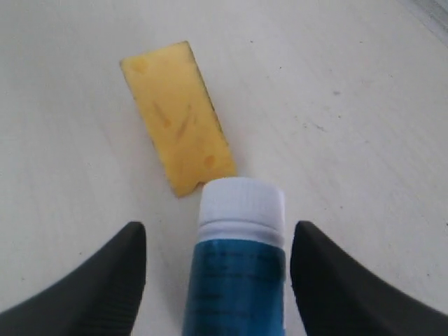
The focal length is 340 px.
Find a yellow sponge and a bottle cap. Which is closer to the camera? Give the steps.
Yellow sponge: pixel (164, 78), depth: about 16.2 cm
Bottle cap: pixel (231, 196), depth: about 12.0 cm
Depths: 12.0 < 16.2
Closer to the camera: bottle cap
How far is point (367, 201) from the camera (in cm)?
17.2
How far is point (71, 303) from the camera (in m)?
0.070
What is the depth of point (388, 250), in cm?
16.0
